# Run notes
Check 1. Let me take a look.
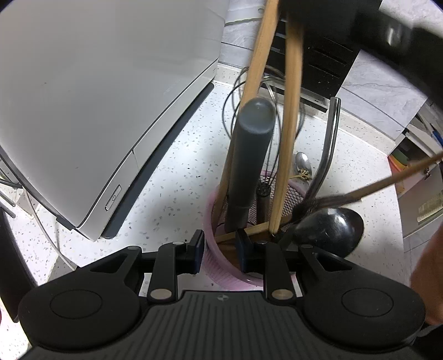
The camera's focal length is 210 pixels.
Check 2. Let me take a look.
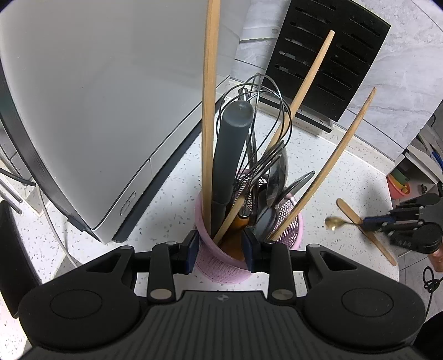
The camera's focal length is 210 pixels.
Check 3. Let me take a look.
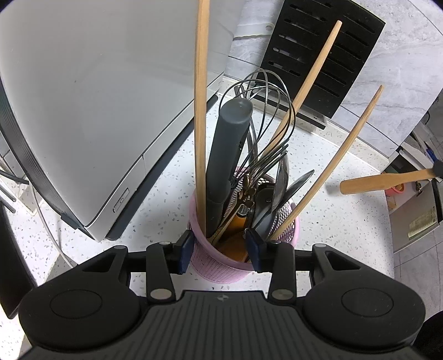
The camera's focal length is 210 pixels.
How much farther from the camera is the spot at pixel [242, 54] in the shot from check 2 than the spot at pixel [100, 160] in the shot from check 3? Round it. 22 centimetres
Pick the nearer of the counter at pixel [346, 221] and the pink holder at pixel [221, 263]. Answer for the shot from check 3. The pink holder
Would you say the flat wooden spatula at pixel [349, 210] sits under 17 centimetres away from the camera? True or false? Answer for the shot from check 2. False
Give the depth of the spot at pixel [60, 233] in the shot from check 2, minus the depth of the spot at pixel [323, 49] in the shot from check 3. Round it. 8 centimetres
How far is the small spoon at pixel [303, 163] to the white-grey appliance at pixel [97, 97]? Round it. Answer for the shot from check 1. 28 centimetres
